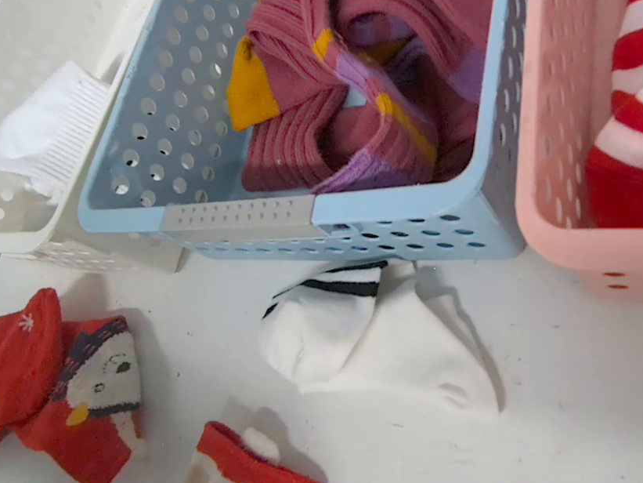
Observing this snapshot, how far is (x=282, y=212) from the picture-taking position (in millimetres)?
203

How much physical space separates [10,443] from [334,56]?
0.33 metres

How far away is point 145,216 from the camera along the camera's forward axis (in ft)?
0.81

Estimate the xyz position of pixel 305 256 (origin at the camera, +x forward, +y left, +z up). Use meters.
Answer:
(0.282, 0.006, -0.007)

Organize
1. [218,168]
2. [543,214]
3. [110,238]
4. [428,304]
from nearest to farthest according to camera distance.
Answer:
[543,214] < [428,304] < [110,238] < [218,168]

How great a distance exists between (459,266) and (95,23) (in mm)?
424

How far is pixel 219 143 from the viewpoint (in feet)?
1.13

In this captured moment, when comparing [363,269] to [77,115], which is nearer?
[363,269]

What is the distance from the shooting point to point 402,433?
23.4 centimetres

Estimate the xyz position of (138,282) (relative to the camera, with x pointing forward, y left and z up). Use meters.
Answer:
(0.374, 0.116, -0.024)

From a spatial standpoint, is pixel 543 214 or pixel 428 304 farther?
pixel 428 304

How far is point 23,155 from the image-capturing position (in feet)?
1.22

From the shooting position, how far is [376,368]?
234 mm

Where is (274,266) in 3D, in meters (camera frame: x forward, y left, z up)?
(0.311, 0.024, -0.012)

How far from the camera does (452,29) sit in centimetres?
24.4

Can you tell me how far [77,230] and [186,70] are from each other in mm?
104

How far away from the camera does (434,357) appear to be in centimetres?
22.4

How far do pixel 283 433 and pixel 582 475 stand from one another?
141mm

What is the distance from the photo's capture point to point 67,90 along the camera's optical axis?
1.218 ft

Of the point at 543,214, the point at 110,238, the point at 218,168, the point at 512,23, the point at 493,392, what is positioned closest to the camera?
the point at 543,214

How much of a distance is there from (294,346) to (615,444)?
0.14 meters

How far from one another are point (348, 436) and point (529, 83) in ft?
0.55

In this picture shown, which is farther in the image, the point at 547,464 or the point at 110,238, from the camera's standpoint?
the point at 110,238
